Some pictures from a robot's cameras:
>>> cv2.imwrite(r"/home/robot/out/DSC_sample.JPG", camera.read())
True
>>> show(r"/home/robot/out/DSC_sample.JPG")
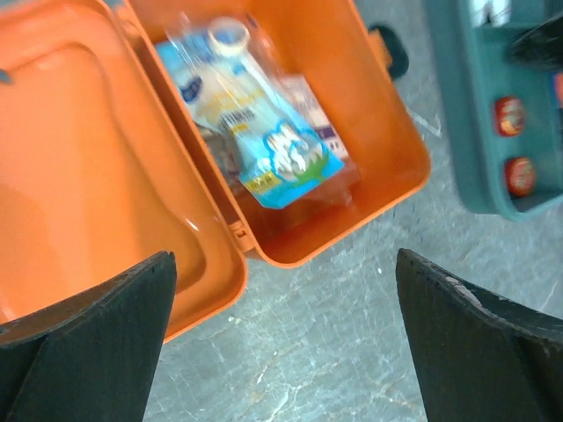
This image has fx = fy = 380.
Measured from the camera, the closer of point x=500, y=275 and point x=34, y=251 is point x=34, y=251.
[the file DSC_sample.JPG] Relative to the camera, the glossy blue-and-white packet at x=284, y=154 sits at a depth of 31 cm.
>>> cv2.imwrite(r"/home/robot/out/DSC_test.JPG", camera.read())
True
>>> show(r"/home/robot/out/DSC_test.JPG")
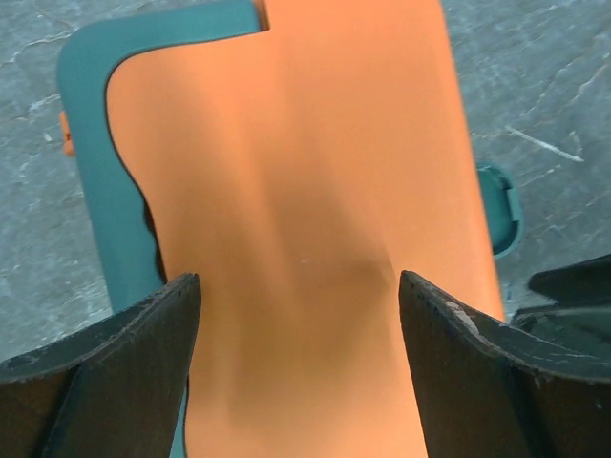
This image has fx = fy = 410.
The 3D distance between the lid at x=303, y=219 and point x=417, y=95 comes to 6 cm.
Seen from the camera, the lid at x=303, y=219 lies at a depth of 15 cm.
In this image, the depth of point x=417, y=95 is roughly 16 cm.
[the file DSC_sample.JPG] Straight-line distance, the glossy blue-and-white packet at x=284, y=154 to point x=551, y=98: 19 cm.
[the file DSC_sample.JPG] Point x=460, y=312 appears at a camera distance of 9 cm.
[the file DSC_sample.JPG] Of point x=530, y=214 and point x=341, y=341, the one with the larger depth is point x=341, y=341.
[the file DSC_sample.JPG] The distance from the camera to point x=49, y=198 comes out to 24 cm.
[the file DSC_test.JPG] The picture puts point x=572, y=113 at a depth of 33 cm.
